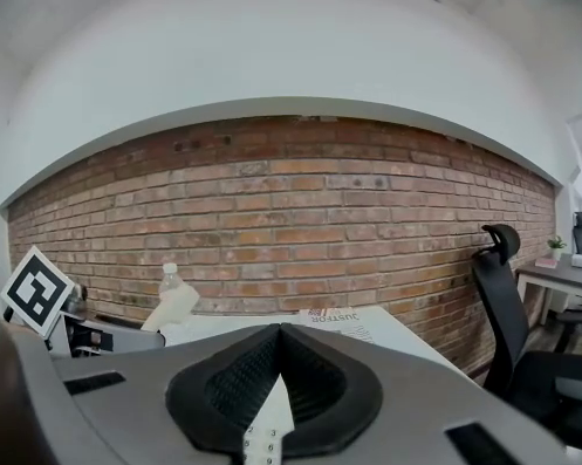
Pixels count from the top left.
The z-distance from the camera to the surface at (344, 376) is 5 cm.
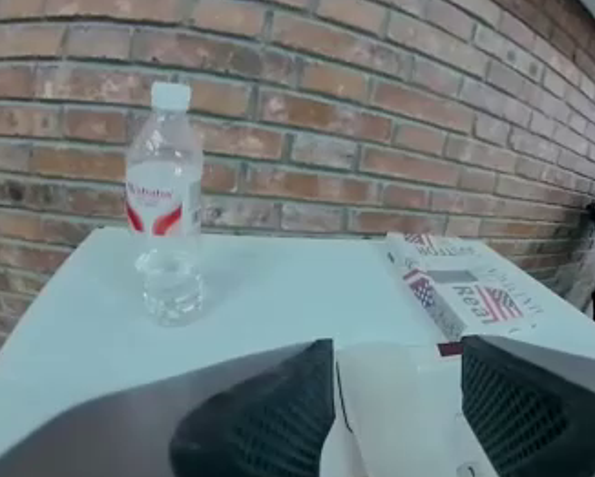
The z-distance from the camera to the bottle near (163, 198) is 23 cm.
